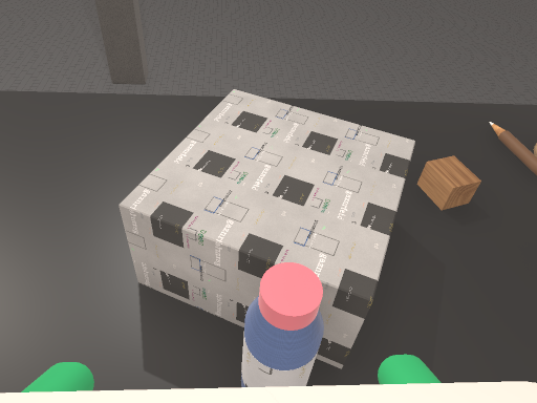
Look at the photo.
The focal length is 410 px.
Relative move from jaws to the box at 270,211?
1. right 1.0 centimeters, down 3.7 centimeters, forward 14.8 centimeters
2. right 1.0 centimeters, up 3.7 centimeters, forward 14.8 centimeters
2

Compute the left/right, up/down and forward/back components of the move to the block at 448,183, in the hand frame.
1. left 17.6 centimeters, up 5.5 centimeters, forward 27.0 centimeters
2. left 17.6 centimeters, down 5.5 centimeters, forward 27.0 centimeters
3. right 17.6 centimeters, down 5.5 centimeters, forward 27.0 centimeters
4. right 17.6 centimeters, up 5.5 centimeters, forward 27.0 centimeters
4

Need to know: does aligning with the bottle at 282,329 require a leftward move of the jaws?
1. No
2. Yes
1

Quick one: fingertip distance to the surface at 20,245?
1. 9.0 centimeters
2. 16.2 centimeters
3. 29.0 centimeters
3

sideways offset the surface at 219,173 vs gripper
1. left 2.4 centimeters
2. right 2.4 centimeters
1

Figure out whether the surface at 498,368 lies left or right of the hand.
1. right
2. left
1

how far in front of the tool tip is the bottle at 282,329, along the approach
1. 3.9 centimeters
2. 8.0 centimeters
2

